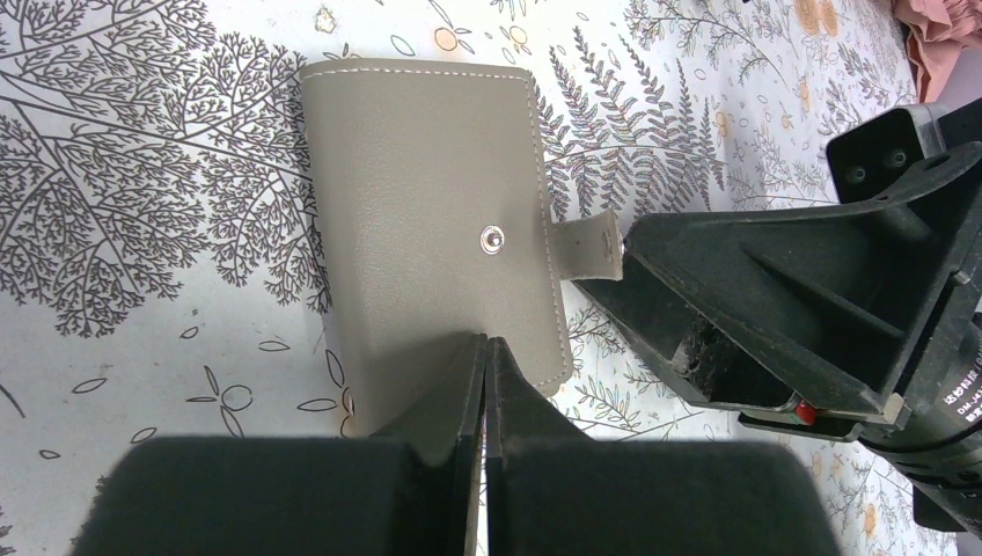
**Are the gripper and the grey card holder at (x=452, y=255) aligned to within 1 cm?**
No.

